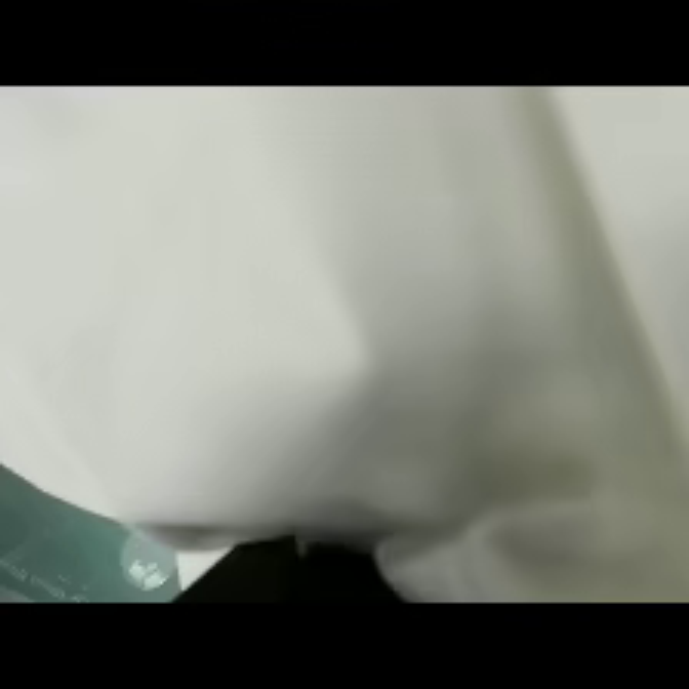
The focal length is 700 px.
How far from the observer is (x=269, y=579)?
0.140 meters
